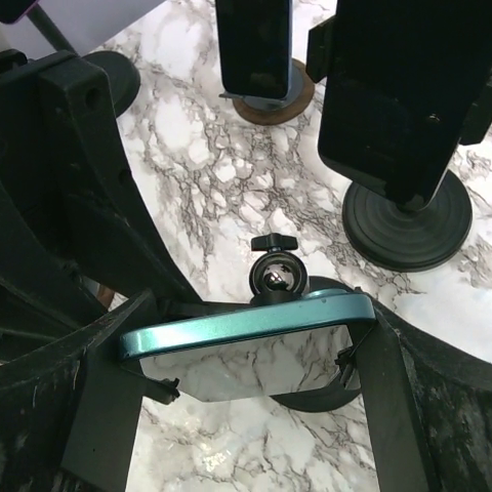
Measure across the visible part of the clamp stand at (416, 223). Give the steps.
Physical span ≈ 10.7 cm
Opposite edges: (346, 231), (471, 217)
Span in pixels = √((471 − 346)² + (231 − 217)²) = 126 px
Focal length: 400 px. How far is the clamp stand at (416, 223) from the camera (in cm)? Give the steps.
Distance = focal length × physical span ÷ span in pixels = 400 × 10.7 ÷ 126 = 34.0 cm
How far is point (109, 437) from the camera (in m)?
0.104
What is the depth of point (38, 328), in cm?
14.6
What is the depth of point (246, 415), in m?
0.332
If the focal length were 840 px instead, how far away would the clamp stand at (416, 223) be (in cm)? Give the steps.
Distance = focal length × physical span ÷ span in pixels = 840 × 10.7 ÷ 126 = 71.3 cm
